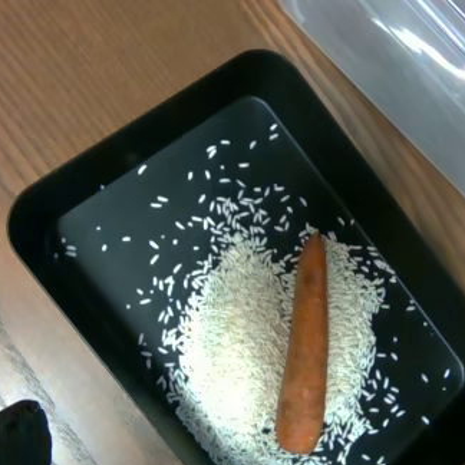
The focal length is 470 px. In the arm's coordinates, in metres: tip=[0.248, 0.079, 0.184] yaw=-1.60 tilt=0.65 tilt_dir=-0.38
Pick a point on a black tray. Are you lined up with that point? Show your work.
Black tray: at (254, 95)
Going straight down, the gripper lands at: (183, 359)
Error right in the image ≈ 0.040 m
Error up in the image ≈ 0.170 m
Image right, in the arm's axes = (cos(yaw), sin(yaw)) = (cos(-1.60), sin(-1.60)) = (-0.029, -1.000)
Image up, in the arm's axes = (-sin(yaw), cos(yaw)) = (1.000, -0.029)
Move = error right × image right + error up × image up = 0.040 × (-0.029, -1.000) + 0.170 × (1.000, -0.029) = (0.169, -0.045) m
Target = tip + move = (0.248, 0.079) + (0.169, -0.045) = (0.417, 0.034) m
Length of the move = √(0.169² + (-0.045)²) = 0.175 m
Lined up (within 0.02 m)? 0.175 ≥ 0.02, so no
